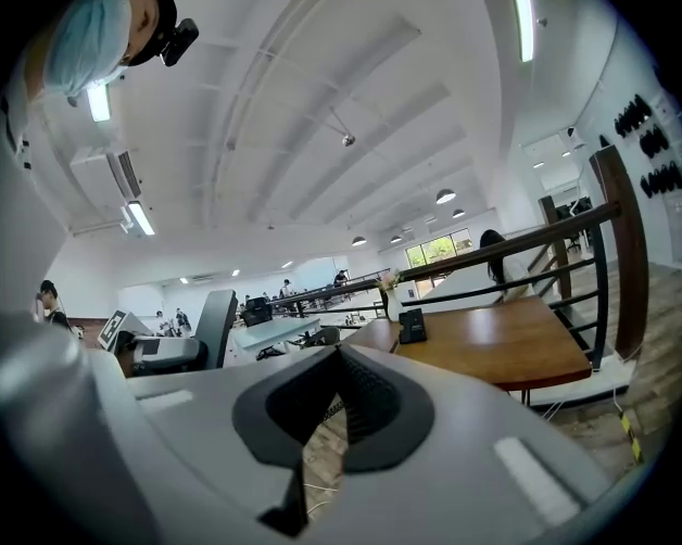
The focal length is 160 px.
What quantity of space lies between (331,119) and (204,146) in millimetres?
2337

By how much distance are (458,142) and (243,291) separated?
26.944 feet

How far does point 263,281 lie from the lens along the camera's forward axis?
18.717 feet

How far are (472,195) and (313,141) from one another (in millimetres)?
6336

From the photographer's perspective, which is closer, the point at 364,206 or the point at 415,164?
the point at 415,164

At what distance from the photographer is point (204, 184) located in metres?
2.616

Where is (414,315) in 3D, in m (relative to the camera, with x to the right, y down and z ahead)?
(0.398, 0.234, 0.840)

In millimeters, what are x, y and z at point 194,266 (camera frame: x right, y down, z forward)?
(-4613, -171, 4176)

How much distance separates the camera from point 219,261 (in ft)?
15.267

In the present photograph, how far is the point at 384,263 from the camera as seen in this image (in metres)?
6.984

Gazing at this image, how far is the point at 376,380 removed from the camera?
73mm

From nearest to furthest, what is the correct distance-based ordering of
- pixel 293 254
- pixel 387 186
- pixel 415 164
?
pixel 415 164 < pixel 387 186 < pixel 293 254

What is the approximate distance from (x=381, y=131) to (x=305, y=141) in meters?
1.830

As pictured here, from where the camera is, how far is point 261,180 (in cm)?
357.2

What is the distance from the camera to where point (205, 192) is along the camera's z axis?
2.858m

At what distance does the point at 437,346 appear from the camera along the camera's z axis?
0.603m

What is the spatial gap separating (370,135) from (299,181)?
221.0cm

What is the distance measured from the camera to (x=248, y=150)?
251.1 centimetres

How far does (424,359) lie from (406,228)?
7400 millimetres

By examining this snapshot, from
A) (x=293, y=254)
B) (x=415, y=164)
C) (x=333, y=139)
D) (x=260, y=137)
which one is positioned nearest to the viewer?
(x=260, y=137)

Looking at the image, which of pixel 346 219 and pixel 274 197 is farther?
pixel 346 219

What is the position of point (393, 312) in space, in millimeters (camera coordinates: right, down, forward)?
(358, 271, 1079)

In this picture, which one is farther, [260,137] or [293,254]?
[293,254]
